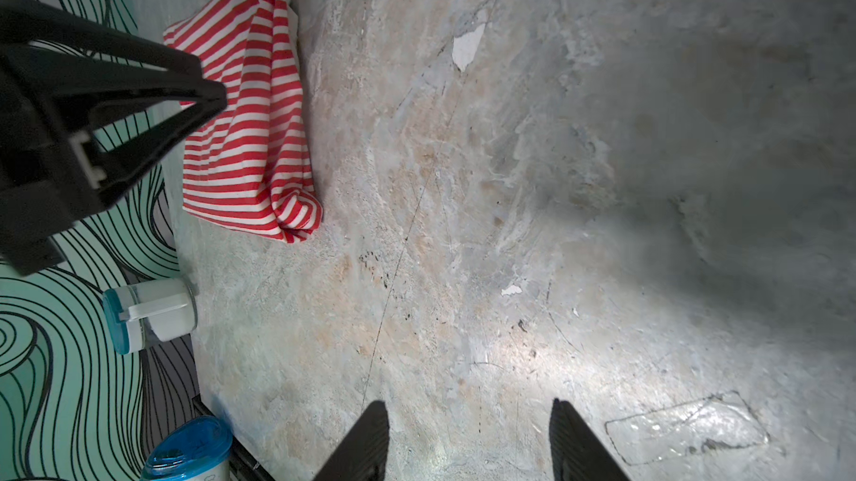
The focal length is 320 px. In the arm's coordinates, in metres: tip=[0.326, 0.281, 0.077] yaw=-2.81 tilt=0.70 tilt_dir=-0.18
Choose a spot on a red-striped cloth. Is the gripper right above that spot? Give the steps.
Red-striped cloth: pixel (247, 170)
Spot straight below the gripper: (549, 333)
Offset right in the picture ≈ -0.206 m
Offset up in the picture ≈ 0.074 m
Picture right, in the arm's axes = (cos(yaw), sin(yaw)) = (cos(-2.81), sin(-2.81)) = (-0.946, -0.326)
Picture up, in the arm's axes = (-sin(yaw), cos(yaw)) = (0.326, -0.946)
Move = offset right × picture right + offset up × picture up = -0.206 × (-0.946, -0.326) + 0.074 × (0.326, -0.946) = (0.219, -0.003) m
New position = tip + move = (0.326, 0.281) + (0.219, -0.003) = (0.545, 0.278) m
Length of the move = √(0.219² + (-0.003)²) = 0.219 m
Lined up (within 0.02 m)? 0.219 ≥ 0.02, so no
